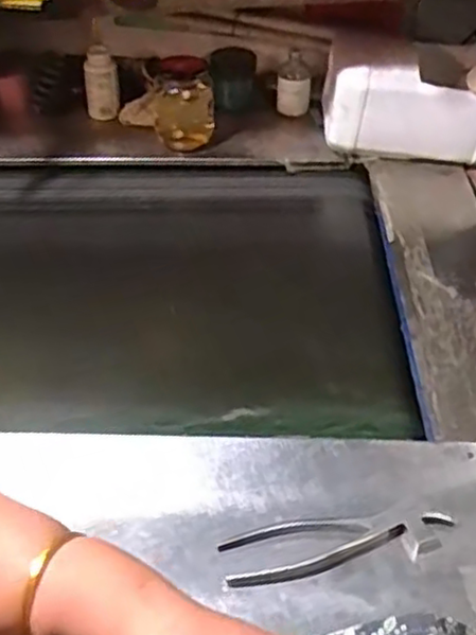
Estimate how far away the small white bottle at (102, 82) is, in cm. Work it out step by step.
Opposite edges: (97, 44), (105, 121)
Physical size ≈ 11.3 cm
Size in pixels = sqrt((105 - 97)^2 + (121 - 44)^2) = 77 px
Focal length ≈ 730 px
Depth = focal length * physical size / size in pixels = 730 * 11.3 / 77 = 107.1 cm
